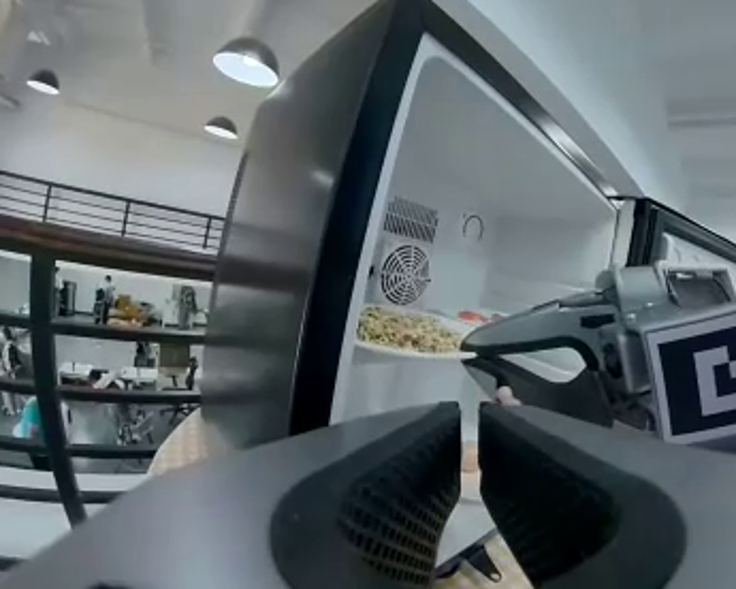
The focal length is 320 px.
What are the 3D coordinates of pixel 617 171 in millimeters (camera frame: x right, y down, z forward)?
(2093, -1026, 2062)

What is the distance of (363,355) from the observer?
43.8 cm

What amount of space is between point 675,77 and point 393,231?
3878 millimetres

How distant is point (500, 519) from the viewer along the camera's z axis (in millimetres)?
96

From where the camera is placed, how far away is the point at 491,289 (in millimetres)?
513

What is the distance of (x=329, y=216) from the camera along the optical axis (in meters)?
0.150

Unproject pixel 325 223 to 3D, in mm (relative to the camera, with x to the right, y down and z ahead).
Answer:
(-20, -32, 151)

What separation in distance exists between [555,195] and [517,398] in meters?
0.267

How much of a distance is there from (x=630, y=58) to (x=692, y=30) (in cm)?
67.6

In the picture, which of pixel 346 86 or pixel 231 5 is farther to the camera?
pixel 231 5

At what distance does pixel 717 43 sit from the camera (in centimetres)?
116.7

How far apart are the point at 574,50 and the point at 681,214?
185.9 cm

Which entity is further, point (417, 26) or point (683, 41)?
point (683, 41)

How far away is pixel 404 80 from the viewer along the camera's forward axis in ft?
0.476

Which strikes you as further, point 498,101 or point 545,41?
point 545,41

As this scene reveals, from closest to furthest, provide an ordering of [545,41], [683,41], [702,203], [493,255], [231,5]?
[493,255] < [545,41] < [683,41] < [231,5] < [702,203]

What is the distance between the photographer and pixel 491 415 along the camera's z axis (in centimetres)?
9.8

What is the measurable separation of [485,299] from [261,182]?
0.395 metres

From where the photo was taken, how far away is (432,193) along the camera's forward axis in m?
0.426

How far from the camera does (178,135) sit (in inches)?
169.60

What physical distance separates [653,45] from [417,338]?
3.582 m

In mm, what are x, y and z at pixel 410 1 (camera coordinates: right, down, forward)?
(12, -156, 131)

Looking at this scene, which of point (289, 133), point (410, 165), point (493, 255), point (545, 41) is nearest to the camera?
point (289, 133)
